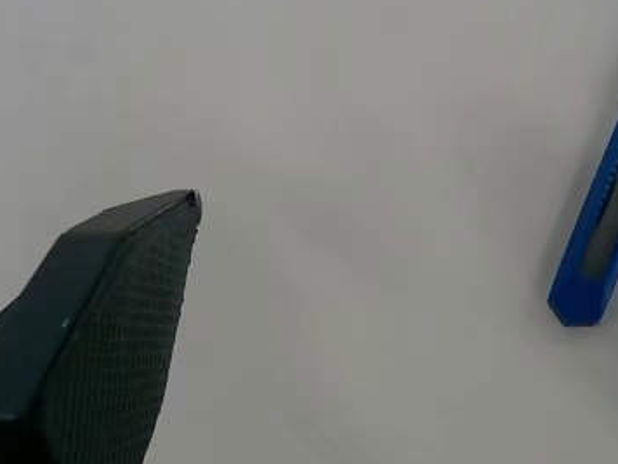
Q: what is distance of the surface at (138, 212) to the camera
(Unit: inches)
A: 3.6
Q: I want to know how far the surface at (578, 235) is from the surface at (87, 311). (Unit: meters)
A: 0.151
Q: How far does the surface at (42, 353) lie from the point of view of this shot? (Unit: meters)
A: 0.064
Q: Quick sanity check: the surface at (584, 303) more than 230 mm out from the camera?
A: no
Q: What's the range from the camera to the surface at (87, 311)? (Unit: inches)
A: 2.7
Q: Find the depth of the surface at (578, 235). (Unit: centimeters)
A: 18.5
